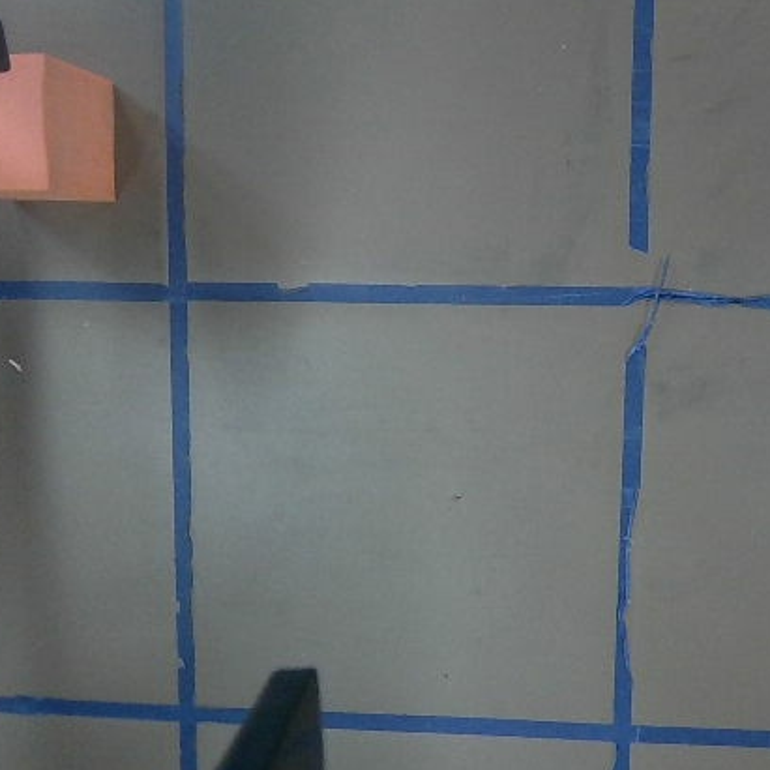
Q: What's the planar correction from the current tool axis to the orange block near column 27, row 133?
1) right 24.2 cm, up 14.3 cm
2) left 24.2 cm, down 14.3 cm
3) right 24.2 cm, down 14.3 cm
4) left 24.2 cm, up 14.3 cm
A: 4) left 24.2 cm, up 14.3 cm
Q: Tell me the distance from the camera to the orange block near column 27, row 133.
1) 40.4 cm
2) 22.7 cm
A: 1) 40.4 cm
